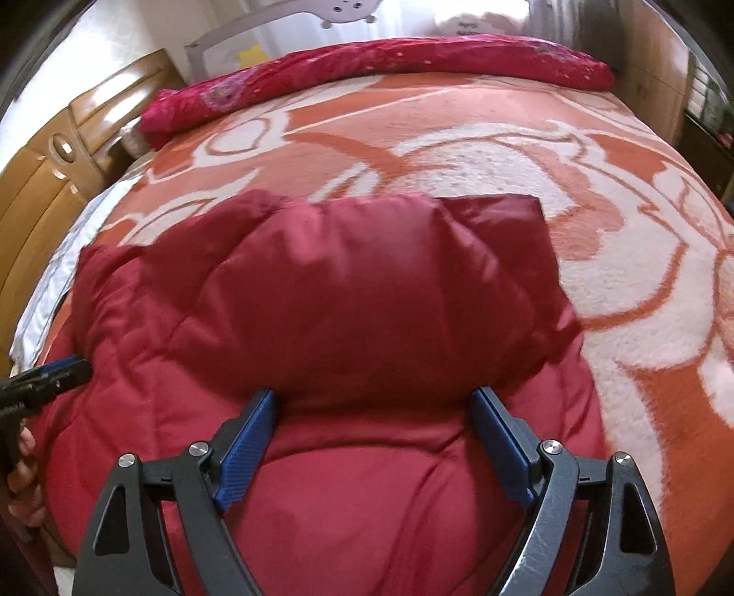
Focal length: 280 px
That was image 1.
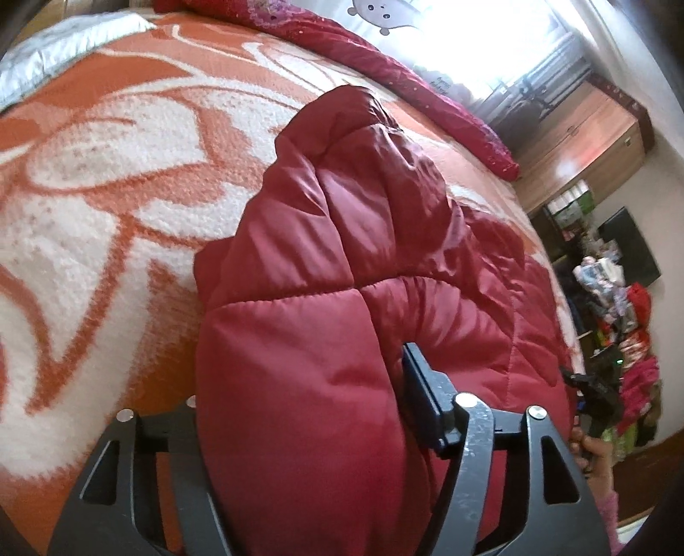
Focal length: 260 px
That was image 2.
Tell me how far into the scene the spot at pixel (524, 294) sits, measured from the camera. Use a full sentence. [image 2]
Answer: Measured from the camera, the spot at pixel (524, 294) is 19.4 cm away.
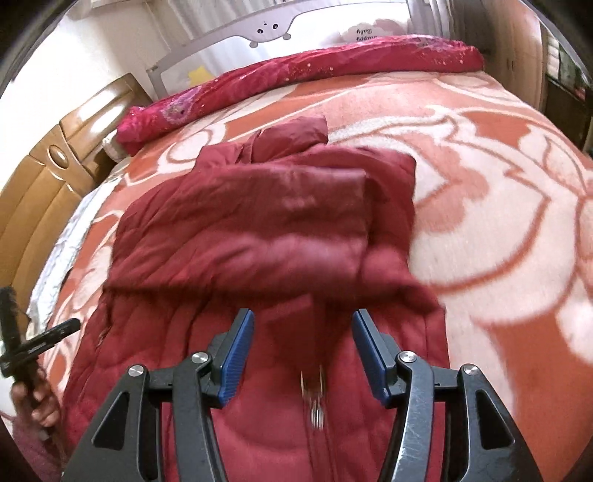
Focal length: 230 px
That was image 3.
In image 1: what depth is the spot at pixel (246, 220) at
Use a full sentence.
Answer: From the lens, the spot at pixel (246, 220) is about 13.0 cm away.
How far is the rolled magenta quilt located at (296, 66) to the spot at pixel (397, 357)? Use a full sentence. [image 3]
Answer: The segment joining the rolled magenta quilt located at (296, 66) and the spot at pixel (397, 357) has a length of 88.7 cm.
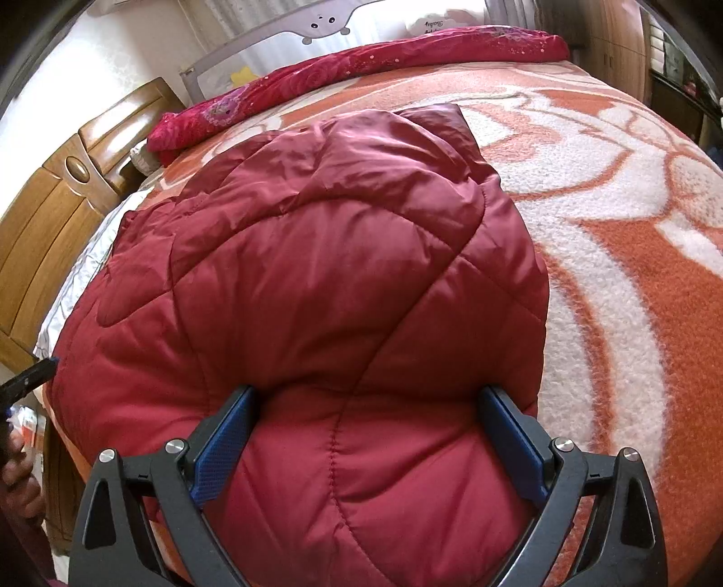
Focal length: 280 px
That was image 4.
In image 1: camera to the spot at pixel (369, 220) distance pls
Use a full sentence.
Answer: Along the camera's viewing axis, the spot at pixel (369, 220) is 11.0 cm out.
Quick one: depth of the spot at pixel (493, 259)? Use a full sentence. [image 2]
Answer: The distance from the camera to the spot at pixel (493, 259) comes out to 20.0 cm.
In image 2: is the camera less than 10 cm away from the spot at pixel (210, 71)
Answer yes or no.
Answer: no
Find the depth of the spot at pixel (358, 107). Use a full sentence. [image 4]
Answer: From the lens, the spot at pixel (358, 107) is about 43.6 cm away.
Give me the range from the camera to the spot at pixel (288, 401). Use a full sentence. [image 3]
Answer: The spot at pixel (288, 401) lies at roughly 13.7 cm from the camera.
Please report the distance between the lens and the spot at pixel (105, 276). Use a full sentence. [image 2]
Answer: The camera is separated from the spot at pixel (105, 276) by 11.6 cm.
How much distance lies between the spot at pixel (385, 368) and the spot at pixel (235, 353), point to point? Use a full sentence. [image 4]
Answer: Taking depth into account, the spot at pixel (385, 368) and the spot at pixel (235, 353) are 6.6 cm apart.
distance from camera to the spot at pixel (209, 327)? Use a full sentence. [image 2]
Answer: The depth at the spot at pixel (209, 327) is 7.0 cm.
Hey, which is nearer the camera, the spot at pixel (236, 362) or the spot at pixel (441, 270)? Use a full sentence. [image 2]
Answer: Between the spot at pixel (236, 362) and the spot at pixel (441, 270), the one that comes first in depth is the spot at pixel (236, 362).
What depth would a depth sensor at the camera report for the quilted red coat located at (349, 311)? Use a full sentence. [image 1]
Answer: The depth at the quilted red coat located at (349, 311) is 10.4 cm.
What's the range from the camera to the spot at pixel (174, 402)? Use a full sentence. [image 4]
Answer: The z-distance from the camera to the spot at pixel (174, 402) is 10.9 cm.
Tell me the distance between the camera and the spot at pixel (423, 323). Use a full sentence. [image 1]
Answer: Relative to the camera, the spot at pixel (423, 323) sits at a depth of 10.3 cm.
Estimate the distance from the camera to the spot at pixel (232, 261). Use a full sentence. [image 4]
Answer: The depth at the spot at pixel (232, 261) is 11.4 cm.
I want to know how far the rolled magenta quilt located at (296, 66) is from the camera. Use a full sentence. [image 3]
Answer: From where the picture was taken, the rolled magenta quilt located at (296, 66) is about 61.4 cm away.
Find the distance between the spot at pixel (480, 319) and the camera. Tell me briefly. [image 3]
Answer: The spot at pixel (480, 319) sits 14.7 cm from the camera.
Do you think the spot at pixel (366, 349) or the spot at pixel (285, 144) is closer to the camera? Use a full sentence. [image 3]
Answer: Between the spot at pixel (366, 349) and the spot at pixel (285, 144), the lens is nearest to the spot at pixel (366, 349).
